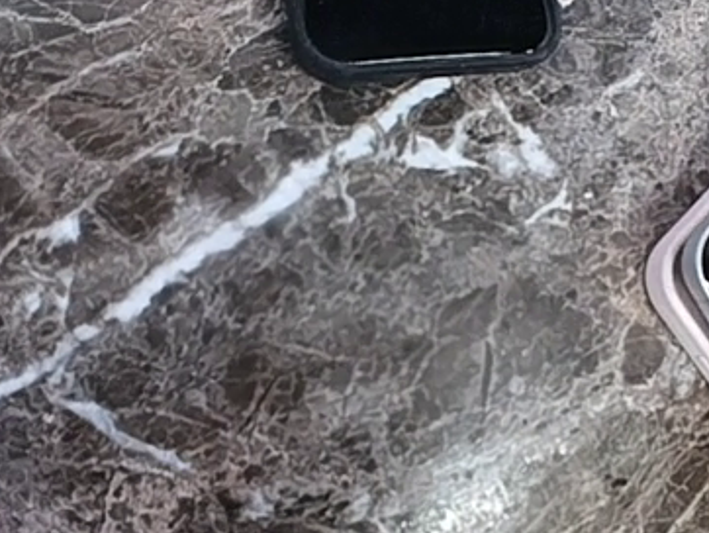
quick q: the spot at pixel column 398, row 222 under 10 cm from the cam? no
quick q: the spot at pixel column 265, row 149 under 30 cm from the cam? yes
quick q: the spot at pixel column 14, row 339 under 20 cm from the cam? yes
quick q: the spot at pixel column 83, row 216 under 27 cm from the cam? yes
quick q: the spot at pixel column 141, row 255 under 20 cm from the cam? yes
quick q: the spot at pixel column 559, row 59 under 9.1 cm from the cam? no
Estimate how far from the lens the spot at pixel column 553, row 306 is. ~17.6 cm
